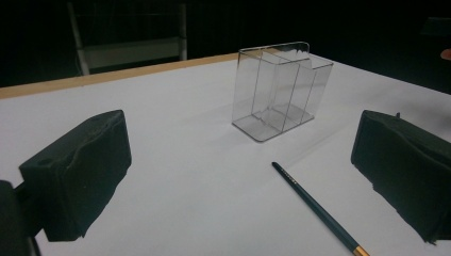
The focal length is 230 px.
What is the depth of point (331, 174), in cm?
25.5
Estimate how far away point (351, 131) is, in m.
0.34
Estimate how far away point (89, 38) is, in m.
1.54
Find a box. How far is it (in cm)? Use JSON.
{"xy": [279, 91], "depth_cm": 26.2}
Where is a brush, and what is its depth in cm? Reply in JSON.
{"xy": [317, 208], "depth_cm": 20.9}
